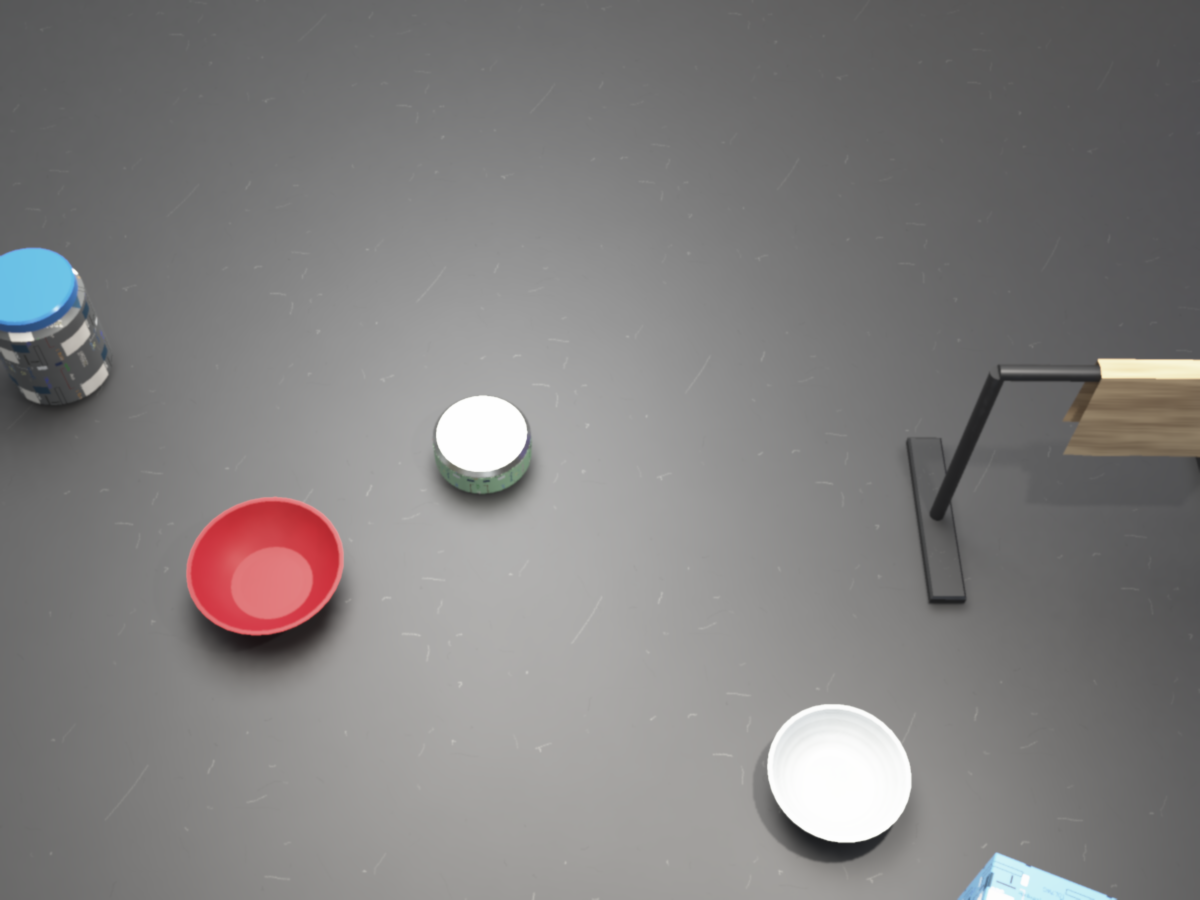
(1) How much distance separates the camera from the bowl seen at (265, 566)?
Solution: 1.22 m
(2) How far is the can seen at (482, 444) from where the picture was taken?
Solution: 1.26 m
(3) Under 2 m from the camera, the spot at (811, 446)? (yes/no)
Solution: yes
